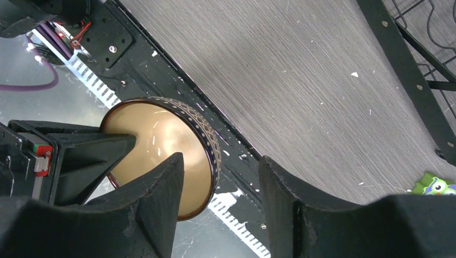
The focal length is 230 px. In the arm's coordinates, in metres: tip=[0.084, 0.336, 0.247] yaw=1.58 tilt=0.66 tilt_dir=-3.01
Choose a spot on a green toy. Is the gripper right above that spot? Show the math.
Green toy: at (431, 186)
Spot straight below the gripper: (235, 111)
Gap right in the picture ≈ 0.315 m
Gap up in the picture ≈ -0.114 m
Picture right, in the arm's axes = (cos(yaw), sin(yaw)) = (cos(1.58), sin(1.58)) = (-0.009, 1.000)
Picture up, in the arm's axes = (-sin(yaw), cos(yaw)) = (-1.000, -0.009)
Move = gap right · picture right + gap up · picture up = 0.315 · (-0.009, 1.000) + (-0.114) · (-1.000, -0.009) = (0.111, 0.316) m
New position = tip + move = (0.084, 0.336) + (0.111, 0.316) = (0.195, 0.652) m
Length of the move = √(0.111² + 0.316²) = 0.335 m
Lined up (within 0.02 m)? 0.335 ≥ 0.02, so no
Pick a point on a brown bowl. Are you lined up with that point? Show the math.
Brown bowl: at (171, 129)
Spot straight below the gripper: (235, 111)
Gap right in the picture ≈ -0.054 m
Gap up in the picture ≈ 0.004 m
Picture right, in the arm's axes = (cos(yaw), sin(yaw)) = (cos(1.58), sin(1.58)) = (-0.009, 1.000)
Picture up, in the arm's axes = (-sin(yaw), cos(yaw)) = (-1.000, -0.009)
Move = gap right · picture right + gap up · picture up = -0.054 · (-0.009, 1.000) + 0.004 · (-1.000, -0.009) = (-0.004, -0.054) m
New position = tip + move = (0.084, 0.336) + (-0.004, -0.054) = (0.080, 0.282) m
Length of the move = √((-0.004)² + (-0.054)²) = 0.054 m
Lined up (within 0.02 m)? 0.054 ≥ 0.02, so no
